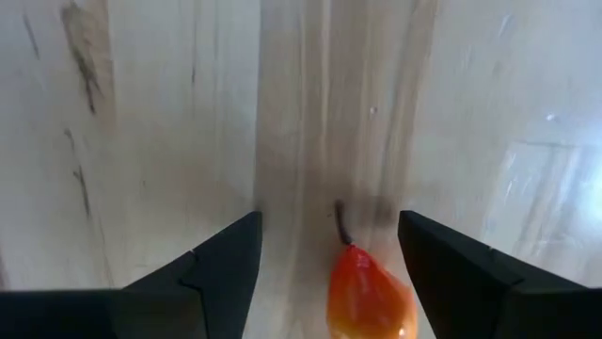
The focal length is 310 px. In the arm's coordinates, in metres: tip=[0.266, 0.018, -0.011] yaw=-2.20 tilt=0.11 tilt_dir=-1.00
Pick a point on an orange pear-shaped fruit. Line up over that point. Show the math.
Orange pear-shaped fruit: at (370, 297)
Spot straight below the gripper: (335, 218)
Error right in the picture ≈ 0.009 m
Error up in the picture ≈ -0.019 m
Picture right, in the arm's axes = (cos(yaw), sin(yaw)) = (cos(-2.20), sin(-2.20)) = (-0.589, -0.808)
Picture up, in the arm's axes = (-sin(yaw), cos(yaw)) = (0.808, -0.589)
Move = error right × picture right + error up × picture up = 0.009 × (-0.589, -0.808) + (-0.019) × (0.808, -0.589) = (-0.021, 0.004) m
New position = tip + move = (0.266, 0.018) + (-0.021, 0.004) = (0.245, 0.022) m
Distance to move = √((-0.021)² + 0.004²) = 0.021 m
Lined up before the move (within 0.02 m)? 0.021 ≥ 0.02, so no
